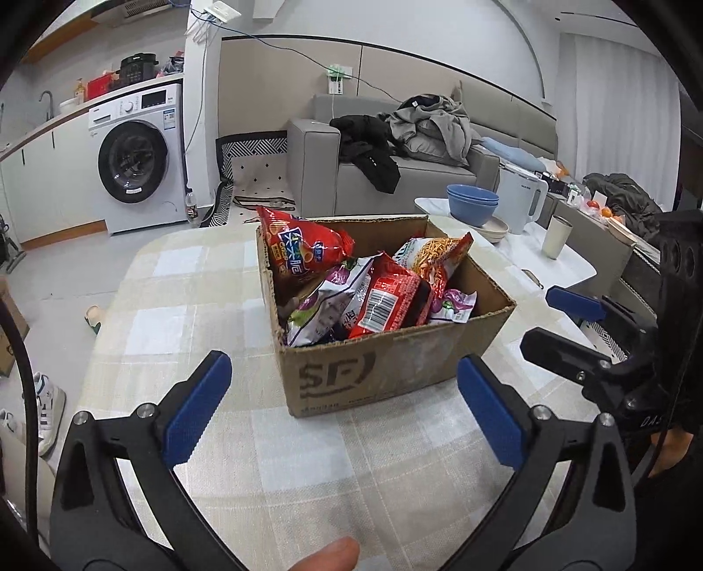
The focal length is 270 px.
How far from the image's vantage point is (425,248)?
0.319 meters

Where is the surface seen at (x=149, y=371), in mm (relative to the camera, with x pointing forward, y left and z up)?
(286, 269, -130)

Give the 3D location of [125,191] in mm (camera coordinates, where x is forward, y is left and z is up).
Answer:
(1447, 1619, 638)

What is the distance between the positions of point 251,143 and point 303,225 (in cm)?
242.0

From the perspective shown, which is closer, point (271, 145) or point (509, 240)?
point (509, 240)

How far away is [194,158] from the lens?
1.647 metres

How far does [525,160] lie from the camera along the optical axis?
2358mm

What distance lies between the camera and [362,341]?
20.0 centimetres

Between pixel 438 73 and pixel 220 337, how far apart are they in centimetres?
321.0

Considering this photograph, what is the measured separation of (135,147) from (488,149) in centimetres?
314.8

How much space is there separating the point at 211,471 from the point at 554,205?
1.941 metres

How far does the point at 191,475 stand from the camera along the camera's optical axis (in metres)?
0.193

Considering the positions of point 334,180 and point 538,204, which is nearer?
point 538,204

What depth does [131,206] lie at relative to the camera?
1.579 m

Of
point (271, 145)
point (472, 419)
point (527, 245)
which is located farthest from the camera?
point (271, 145)

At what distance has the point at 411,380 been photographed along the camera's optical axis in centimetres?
26.9

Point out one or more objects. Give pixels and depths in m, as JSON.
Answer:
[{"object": "bench", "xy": [184, 307], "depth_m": 0.395}, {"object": "red bag", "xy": [302, 250], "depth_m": 0.266}, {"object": "box", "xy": [386, 373], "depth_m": 0.240}]

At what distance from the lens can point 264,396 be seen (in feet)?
0.961
